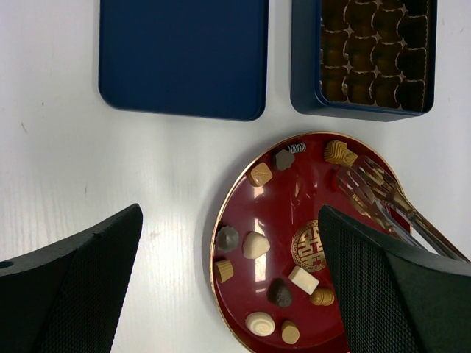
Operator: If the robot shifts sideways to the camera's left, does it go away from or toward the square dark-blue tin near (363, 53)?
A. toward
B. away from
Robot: B. away from
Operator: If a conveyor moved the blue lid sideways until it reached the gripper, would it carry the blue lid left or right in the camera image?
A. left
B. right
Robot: B. right
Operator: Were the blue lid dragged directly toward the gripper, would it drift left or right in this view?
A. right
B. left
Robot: A. right
